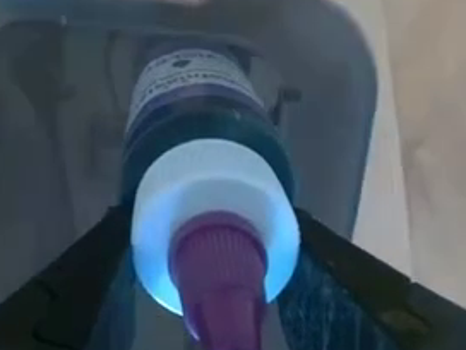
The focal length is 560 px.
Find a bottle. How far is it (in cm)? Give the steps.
Position in the image: (208, 174)
Edge pixels: (132, 221), (290, 201)
Size in the image = √((290 − 132)² + (221 − 201)²) = 159 px
Actual size ≈ 2.5 cm
Depth = focal length × actual size / size in the image = 560 × 2.5 / 159 = 8.8 cm
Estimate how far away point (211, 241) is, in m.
0.084
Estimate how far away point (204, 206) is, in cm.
8.9
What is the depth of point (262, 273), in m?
0.083
